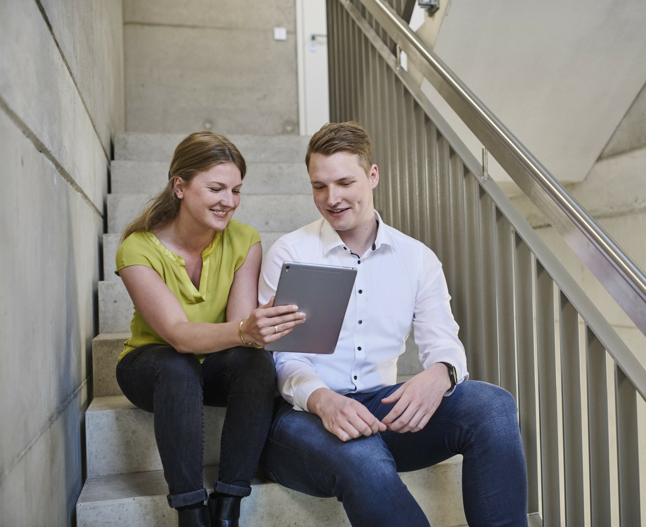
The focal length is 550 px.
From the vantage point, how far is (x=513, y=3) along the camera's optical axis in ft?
6.95

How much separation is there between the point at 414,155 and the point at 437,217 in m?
0.28

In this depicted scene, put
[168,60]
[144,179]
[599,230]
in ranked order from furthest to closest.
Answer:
[168,60] > [144,179] > [599,230]

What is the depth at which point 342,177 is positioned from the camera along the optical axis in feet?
4.44

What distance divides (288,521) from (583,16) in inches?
84.0

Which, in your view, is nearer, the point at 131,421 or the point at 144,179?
the point at 131,421

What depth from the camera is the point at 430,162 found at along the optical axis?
1788 millimetres

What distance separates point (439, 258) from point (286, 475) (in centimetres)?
84

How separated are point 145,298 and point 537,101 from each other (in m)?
2.09

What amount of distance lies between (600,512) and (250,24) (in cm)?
404

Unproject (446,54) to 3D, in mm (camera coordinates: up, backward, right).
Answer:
(866, -2281, 512)

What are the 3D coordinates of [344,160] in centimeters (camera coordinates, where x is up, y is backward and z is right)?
(25, -136, 5)

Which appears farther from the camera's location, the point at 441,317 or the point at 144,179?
the point at 144,179

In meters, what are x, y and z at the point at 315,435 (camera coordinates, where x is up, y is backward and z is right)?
(-0.35, -1.12, -0.02)

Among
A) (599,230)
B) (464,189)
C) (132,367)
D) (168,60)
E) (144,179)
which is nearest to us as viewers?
(599,230)

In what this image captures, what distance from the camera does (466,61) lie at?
234 centimetres

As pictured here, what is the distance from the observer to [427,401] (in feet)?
3.85

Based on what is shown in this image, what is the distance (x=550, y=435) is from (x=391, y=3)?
191 cm

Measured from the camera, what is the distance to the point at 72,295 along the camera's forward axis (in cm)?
138

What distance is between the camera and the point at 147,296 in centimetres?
130

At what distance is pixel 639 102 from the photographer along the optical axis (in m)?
2.56

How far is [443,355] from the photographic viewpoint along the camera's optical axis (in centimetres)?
128

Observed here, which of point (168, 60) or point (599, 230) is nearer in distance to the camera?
point (599, 230)
